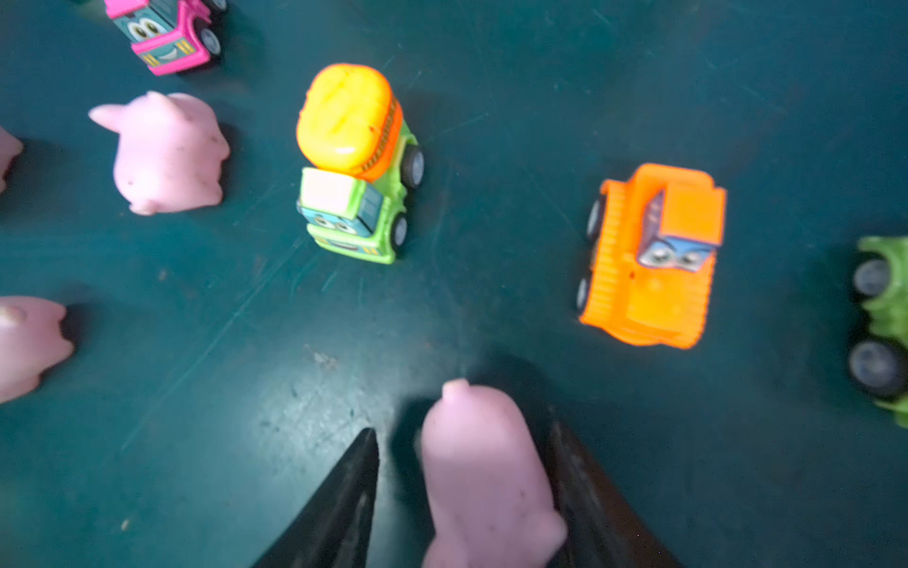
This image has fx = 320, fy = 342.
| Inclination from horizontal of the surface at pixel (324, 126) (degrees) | 3 |
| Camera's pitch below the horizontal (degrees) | 78 |
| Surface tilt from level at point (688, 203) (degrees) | 1 |
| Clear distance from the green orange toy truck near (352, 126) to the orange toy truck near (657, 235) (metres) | 0.057 |
